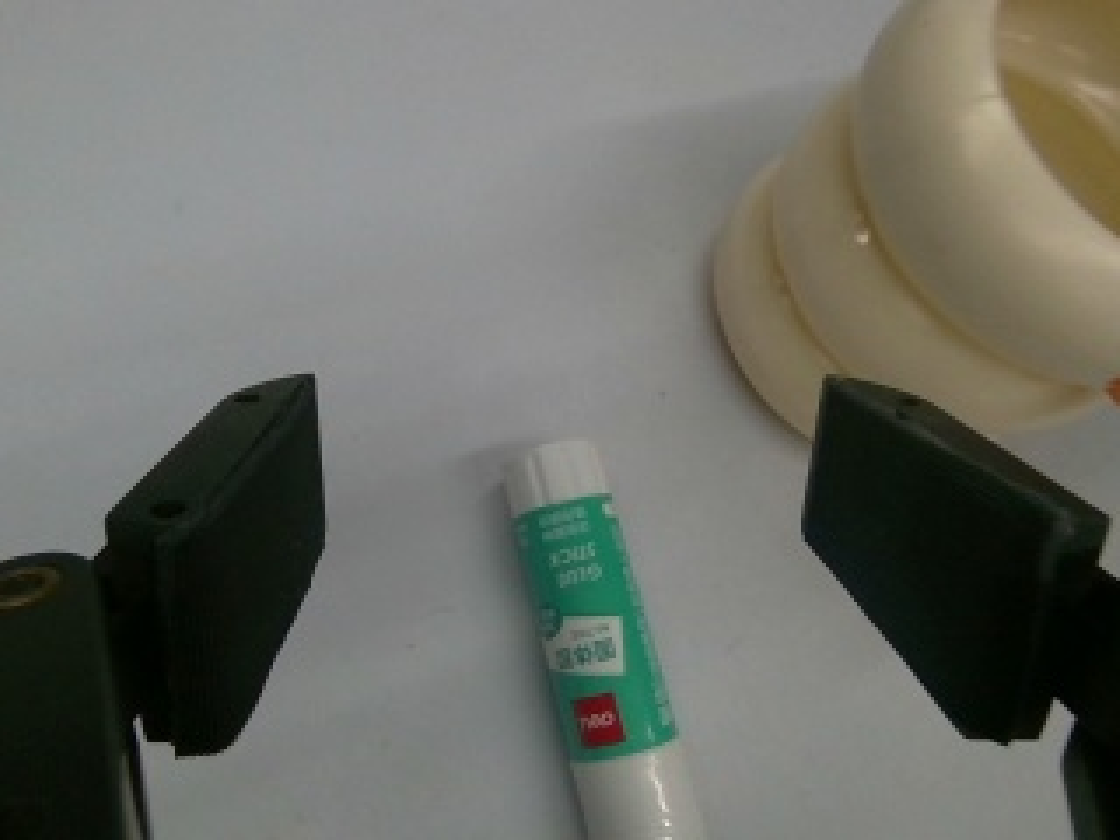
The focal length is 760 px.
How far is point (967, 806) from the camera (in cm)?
20.3
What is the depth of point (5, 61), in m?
0.20
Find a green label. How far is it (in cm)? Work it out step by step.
Pixel: (607, 687)
Edges: (559, 504), (626, 754)
Size in pixels = sqrt((626 - 559)^2 + (754 - 504)^2) = 259 px
True size ≈ 5.6 cm
Distance = focal length * true size / size in pixels = 760 * 5.6 / 259 = 16.4 cm
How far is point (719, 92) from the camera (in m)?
0.26
